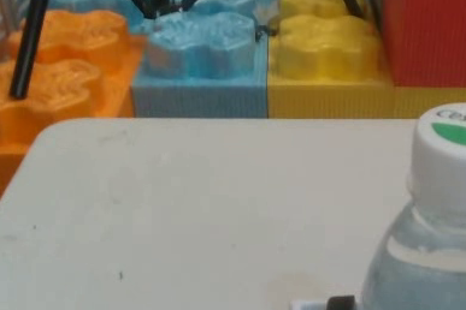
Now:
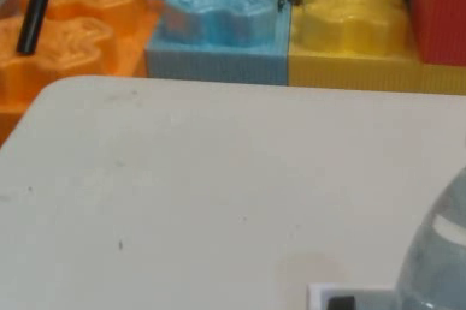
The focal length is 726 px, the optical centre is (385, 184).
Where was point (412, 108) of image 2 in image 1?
[383, 134]
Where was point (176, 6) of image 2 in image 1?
[158, 44]
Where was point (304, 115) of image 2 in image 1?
[283, 146]
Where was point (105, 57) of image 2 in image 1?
[93, 96]
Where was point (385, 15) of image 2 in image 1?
[358, 42]
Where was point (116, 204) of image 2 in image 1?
[115, 238]
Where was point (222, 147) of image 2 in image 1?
[209, 179]
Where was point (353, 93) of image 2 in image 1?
[328, 122]
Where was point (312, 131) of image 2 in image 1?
[292, 160]
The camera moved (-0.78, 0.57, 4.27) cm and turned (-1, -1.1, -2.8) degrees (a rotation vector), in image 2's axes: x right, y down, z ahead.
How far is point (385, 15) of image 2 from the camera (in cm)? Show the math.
In image 1: (358, 42)
Lens distortion: small
Without the rotation = (358, 42) rotated by (1, 1.1, 2.8) degrees = (379, 28)
Disparity in y = 28 - 15 = 13 px
Pixels from centre = 28 - 184 = -156 px
Depth = (focal length * move down - pixels from centre * move ahead) / disparity = (726 * 0.57 - (-156) * 4.27) / 13 = (413.82 - (-666.12)) / 13 = 1079.94 / 13 = 83.1 cm
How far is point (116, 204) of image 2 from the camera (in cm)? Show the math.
In image 1: (115, 238)
Lens distortion: small
Without the rotation = (115, 238) rotated by (1, 1.1, 2.8) degrees = (129, 212)
Disparity in x = 129 - 116 = 13 px
Pixels from centre = 129 - 385 = -256 px
Depth = (focal length * move right - pixels from centre * move ahead) / disparity = (726 * (-0.78) - (-256) * 4.27) / 13 = (-566.28 - (-1093.12)) / 13 = 526.84 / 13 = 40.5 cm
